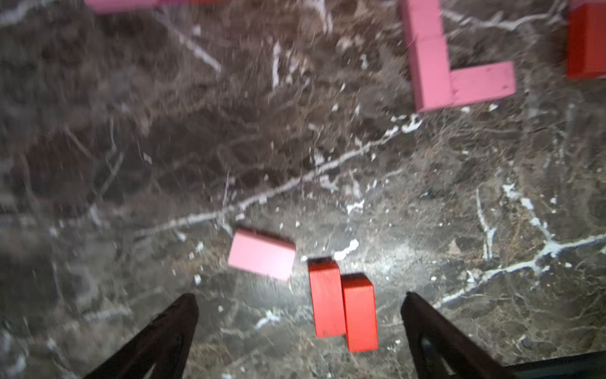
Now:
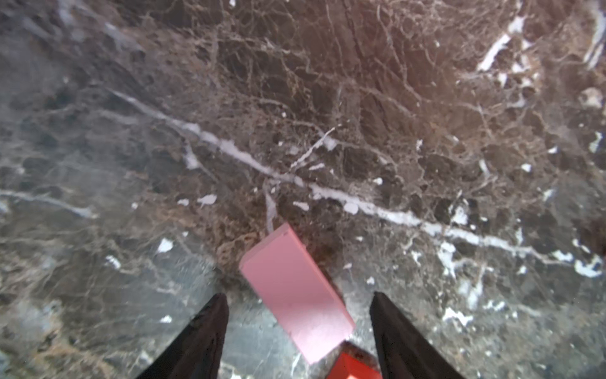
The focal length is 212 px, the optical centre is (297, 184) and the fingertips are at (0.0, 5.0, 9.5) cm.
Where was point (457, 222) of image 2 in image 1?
[319, 163]
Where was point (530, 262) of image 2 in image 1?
[375, 149]
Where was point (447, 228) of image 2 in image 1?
[316, 170]
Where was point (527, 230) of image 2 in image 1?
[360, 135]
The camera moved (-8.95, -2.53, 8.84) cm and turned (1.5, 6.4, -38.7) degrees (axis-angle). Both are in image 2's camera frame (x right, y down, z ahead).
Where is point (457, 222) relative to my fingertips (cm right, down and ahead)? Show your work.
In image 1: (319, 163)
Lens distortion: small
Without the rotation = (319, 163) rotated by (-1.5, -6.4, 38.7) degrees = (303, 179)
Disparity in x = 303 − 457 = -154 px
Pixels from centre = 303 − 297 = 6 px
Depth = (focal length × move right − pixels from centre × move ahead) ÷ disparity = (212 × (-8.95) − 6 × 8.84) ÷ (-154) = (-1897.4 − 53.04) ÷ (-154) = -1950.44 ÷ (-154) = 12.7 cm
Right of the camera = (x − centre x) × depth ÷ focal length = (457 − 297) × 12.7 ÷ 212 = 9.6 cm
Down from the camera = (y − centre y) × depth ÷ focal length = (222 − 184) × 12.7 ÷ 212 = 2.3 cm
From the fingertips = (right, down, depth) − fingertips = (9.6, 2.3, 12.7) − (0.0, 5.0, 9.5) = (9.6, -2.7, 3.2) cm
Between the fingers? no
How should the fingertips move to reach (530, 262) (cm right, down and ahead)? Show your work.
In image 1: (375, 149)
Lens distortion: small
Without the rotation = (375, 149) rotated by (-1.5, -6.4, 38.7) degrees = (353, 202)
Disparity in x = 353 − 530 = -177 px
Pixels from centre = 353 − 297 = 56 px
Depth = (focal length × move right − pixels from centre × move ahead) ÷ disparity = (212 × (-8.95) − 56 × 8.84) ÷ (-177) = (-1897.4 − 495.04) ÷ (-177) = -2392.44 ÷ (-177) = 13.5 cm
Right of the camera ≈ 14.9 cm
Down from the camera ≈ 4.7 cm
From the fingertips = (right, down, depth) − fingertips = (14.9, 4.7, 13.5) − (0.0, 5.0, 9.5) = (14.9, -0.3, 4.0) cm
Between the fingers? no
